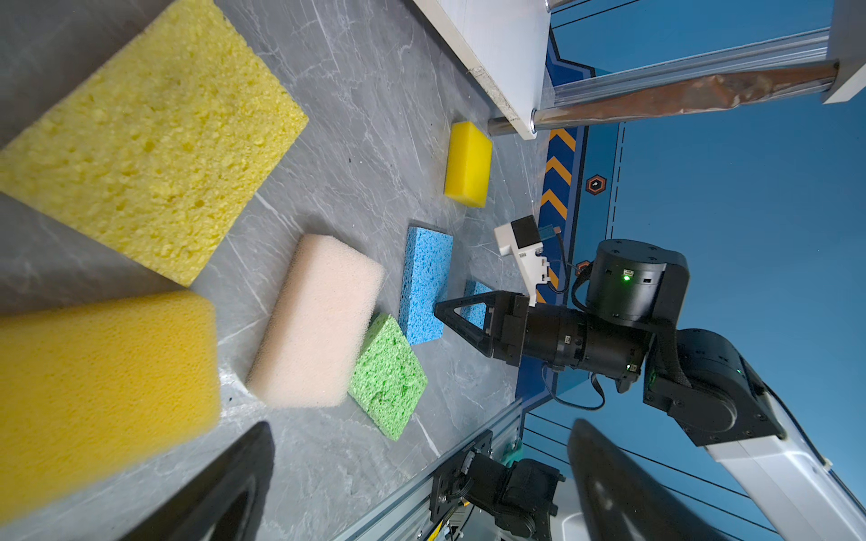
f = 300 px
The yellow sponge at (145, 160) doesn't move, so does the green sponge at (389, 380) have to travel farther from the camera or closer to the camera to get to it? closer
Is a gripper opening of 4 centimetres too small to fit around the smooth pale sponge at (326, 303)? yes
In the frame, is the yellow sponge at (145, 160) to the right or to the left of the green sponge at (389, 380)? left
In terms of the image's left and right, which way does the yellow sponge at (145, 160) go to reach the smooth pale sponge at (326, 303)? right
